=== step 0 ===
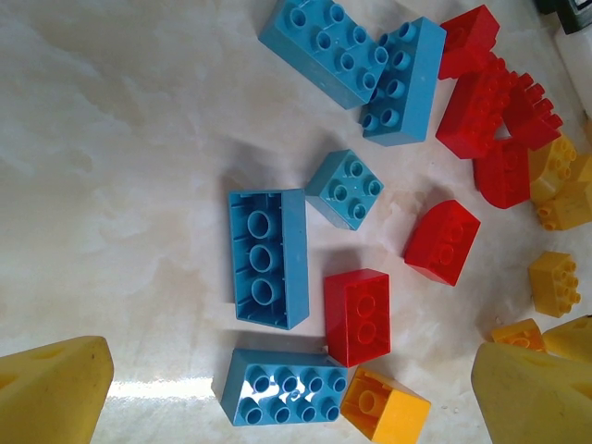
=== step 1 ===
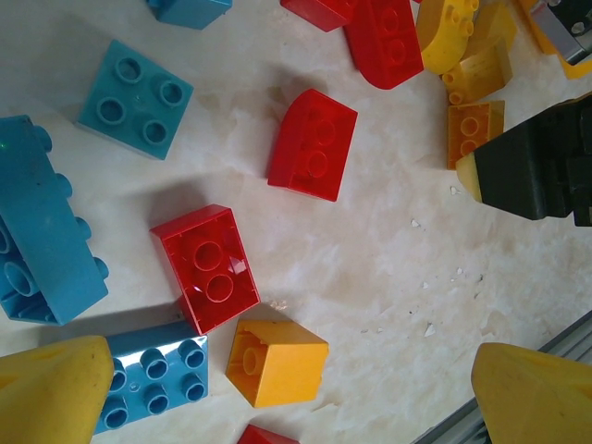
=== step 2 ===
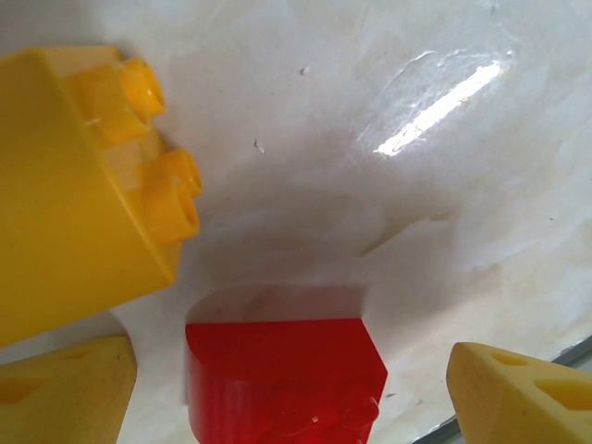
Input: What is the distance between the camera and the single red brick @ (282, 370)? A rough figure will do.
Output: 8 cm
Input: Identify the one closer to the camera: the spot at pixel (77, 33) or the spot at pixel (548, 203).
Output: the spot at pixel (77, 33)
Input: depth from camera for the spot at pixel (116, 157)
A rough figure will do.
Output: 4 cm
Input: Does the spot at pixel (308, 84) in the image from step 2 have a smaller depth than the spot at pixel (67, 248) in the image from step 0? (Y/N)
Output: Y
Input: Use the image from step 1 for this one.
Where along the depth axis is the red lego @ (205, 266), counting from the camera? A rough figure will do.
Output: 15 cm
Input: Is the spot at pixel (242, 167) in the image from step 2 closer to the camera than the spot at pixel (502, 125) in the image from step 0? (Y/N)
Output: Y
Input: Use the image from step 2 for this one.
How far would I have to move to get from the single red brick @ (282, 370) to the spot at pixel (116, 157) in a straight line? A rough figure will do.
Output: 6 cm
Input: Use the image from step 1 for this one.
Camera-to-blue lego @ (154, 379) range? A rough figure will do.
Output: 15 cm
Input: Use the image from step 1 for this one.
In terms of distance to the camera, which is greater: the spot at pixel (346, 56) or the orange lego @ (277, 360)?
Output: the spot at pixel (346, 56)
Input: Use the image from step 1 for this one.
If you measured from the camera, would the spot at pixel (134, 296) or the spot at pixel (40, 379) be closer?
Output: the spot at pixel (40, 379)
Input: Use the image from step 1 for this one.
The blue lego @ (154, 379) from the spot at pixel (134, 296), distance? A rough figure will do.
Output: 4 cm
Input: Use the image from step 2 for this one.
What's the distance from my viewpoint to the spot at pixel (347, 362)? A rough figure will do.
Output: 9 cm
